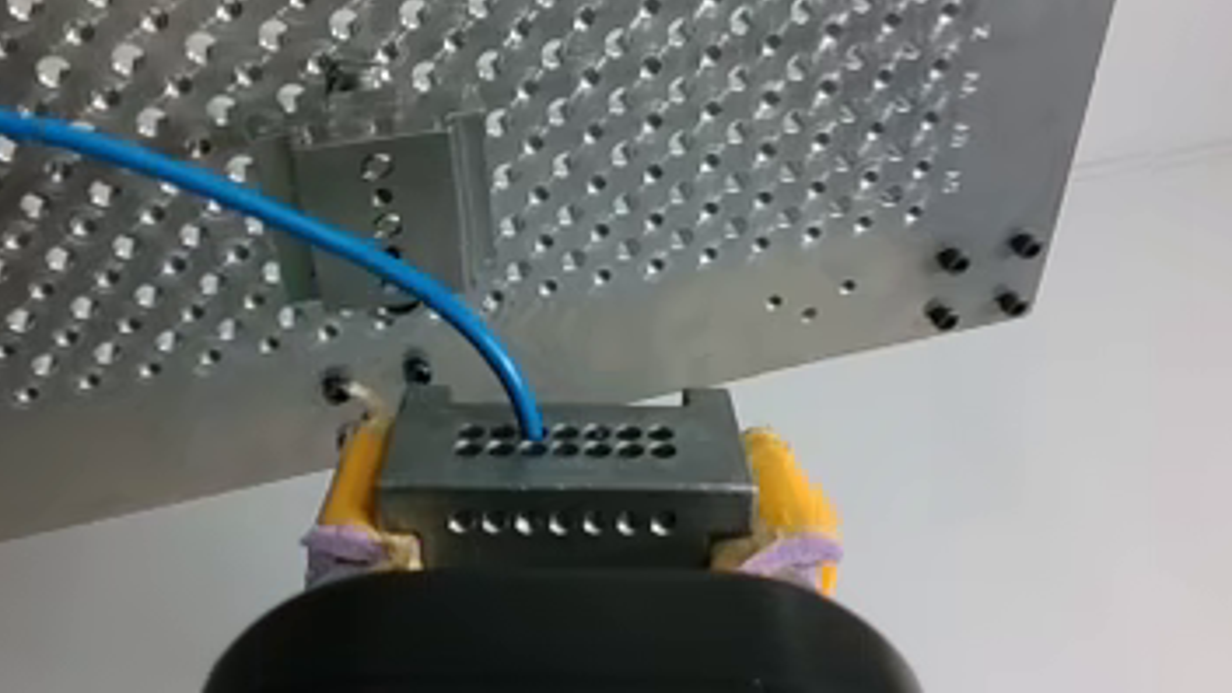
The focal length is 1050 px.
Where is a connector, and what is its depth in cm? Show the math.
Location: (561, 460)
Opposite edges: (380, 475), (751, 480)
Span in the image = sqrt((751 - 380)^2 + (480 - 475)^2) = 371 px
Physical span ≈ 4.2 cm
Distance = focal length * physical span / span in the image = 1050 * 4.2 / 371 = 11.9 cm
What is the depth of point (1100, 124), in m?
1.31
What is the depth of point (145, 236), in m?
0.33
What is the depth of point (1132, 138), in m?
1.33
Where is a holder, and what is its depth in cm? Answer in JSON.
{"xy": [425, 183], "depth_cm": 20.5}
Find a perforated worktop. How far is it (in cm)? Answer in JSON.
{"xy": [719, 47], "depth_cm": 33.1}
